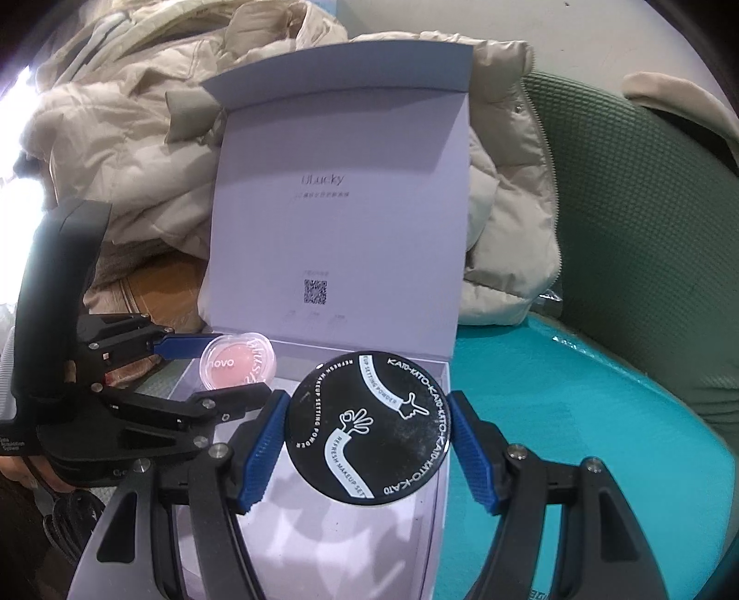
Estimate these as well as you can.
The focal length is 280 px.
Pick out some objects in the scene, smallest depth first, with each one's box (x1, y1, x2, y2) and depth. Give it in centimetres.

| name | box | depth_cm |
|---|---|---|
| white cardboard gift box | [200, 41, 472, 600] | 20.3 |
| brown cardboard box | [85, 252, 206, 386] | 28.7 |

